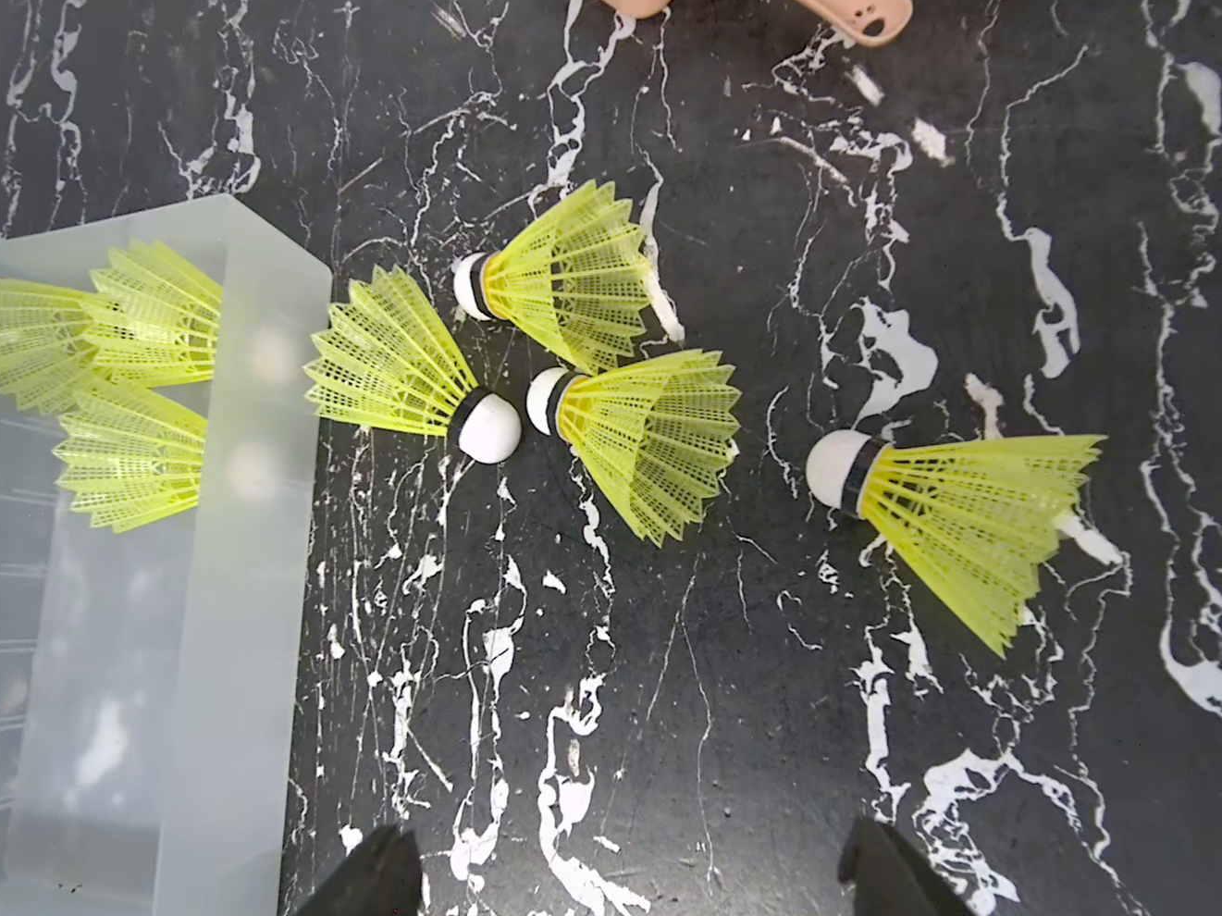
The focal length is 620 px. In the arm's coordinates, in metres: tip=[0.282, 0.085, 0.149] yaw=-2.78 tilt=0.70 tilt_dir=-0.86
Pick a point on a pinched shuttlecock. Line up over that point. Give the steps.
Pinched shuttlecock: at (965, 507)
Where the gripper would land: (744, 723)
Offset right in the picture ≈ 0.070 m
Offset up in the picture ≈ 0.064 m
Picture right, in the arm's axes = (cos(yaw), sin(yaw)) = (cos(-2.78), sin(-2.78)) = (-0.935, -0.354)
Picture up, in the arm's axes = (-sin(yaw), cos(yaw)) = (0.354, -0.935)
Move = offset right * picture right + offset up * picture up = 0.070 * (-0.935, -0.354) + 0.064 * (0.354, -0.935) = (-0.043, -0.085) m
Target = tip + move = (0.282, 0.085) + (-0.043, -0.085) = (0.239, 0.000) m
Length of the move = sqrt((-0.043)^2 + (-0.085)^2) = 0.095 m
Lined up already (within 0.02 m)? 0.095 >= 0.02, so no
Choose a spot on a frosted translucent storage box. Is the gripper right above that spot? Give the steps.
Frosted translucent storage box: at (70, 850)
Where the gripper would land: (744, 723)
Offset right in the picture ≈ -0.332 m
Offset up in the picture ≈ -0.071 m
Picture right, in the arm's axes = (cos(yaw), sin(yaw)) = (cos(-2.78), sin(-2.78)) = (-0.935, -0.354)
Picture up, in the arm's axes = (-sin(yaw), cos(yaw)) = (0.354, -0.935)
Move = offset right * picture right + offset up * picture up = -0.332 * (-0.935, -0.354) + (-0.071) * (0.354, -0.935) = (0.285, 0.184) m
Target = tip + move = (0.282, 0.085) + (0.285, 0.184) = (0.567, 0.269) m
Length of the move = sqrt(0.285^2 + 0.184^2) = 0.339 m
Lined up (within 0.02 m)? 0.339 >= 0.02, so no
